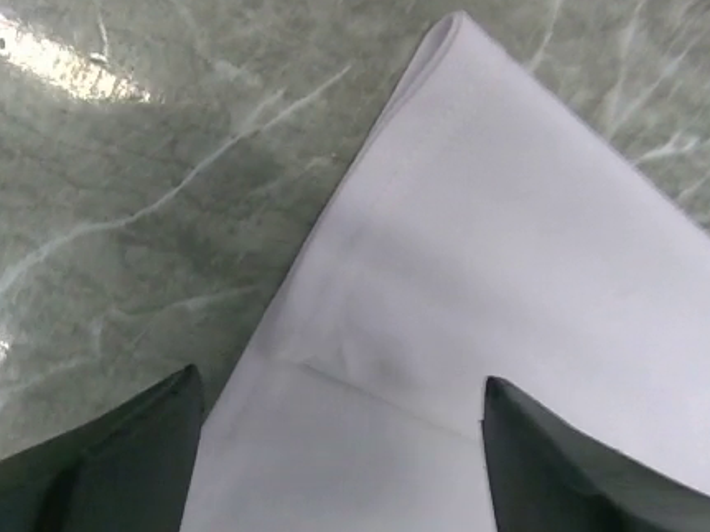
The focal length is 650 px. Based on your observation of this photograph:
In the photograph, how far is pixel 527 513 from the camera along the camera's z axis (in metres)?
0.105

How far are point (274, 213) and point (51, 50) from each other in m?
0.071

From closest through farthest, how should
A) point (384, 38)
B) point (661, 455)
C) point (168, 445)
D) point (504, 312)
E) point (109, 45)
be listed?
point (168, 445) < point (109, 45) < point (384, 38) < point (504, 312) < point (661, 455)

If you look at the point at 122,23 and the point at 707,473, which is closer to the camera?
the point at 122,23

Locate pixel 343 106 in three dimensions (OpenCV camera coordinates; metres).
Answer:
(-0.003, -0.048, 0.197)

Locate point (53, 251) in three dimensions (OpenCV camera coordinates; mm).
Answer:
(-82, -4, 176)

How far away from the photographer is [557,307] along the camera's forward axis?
0.237 metres

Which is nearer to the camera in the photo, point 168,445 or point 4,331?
point 168,445

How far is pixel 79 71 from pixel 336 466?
14.3cm

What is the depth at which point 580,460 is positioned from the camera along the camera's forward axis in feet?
0.302

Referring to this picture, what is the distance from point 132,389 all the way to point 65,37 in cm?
9.7

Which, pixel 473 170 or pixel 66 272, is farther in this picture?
pixel 473 170

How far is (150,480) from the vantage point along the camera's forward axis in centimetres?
11.4

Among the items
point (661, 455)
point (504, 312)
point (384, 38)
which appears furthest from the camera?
point (661, 455)

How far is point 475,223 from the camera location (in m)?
0.219

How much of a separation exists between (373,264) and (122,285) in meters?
0.076

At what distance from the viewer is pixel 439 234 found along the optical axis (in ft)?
0.705

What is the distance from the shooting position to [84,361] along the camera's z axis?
183 mm

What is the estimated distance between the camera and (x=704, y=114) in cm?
24.5

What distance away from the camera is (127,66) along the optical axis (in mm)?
175

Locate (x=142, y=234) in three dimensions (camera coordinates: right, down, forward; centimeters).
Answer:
(-6.0, -0.9, 18.3)

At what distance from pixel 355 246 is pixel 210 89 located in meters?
0.063

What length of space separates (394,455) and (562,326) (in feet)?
0.259
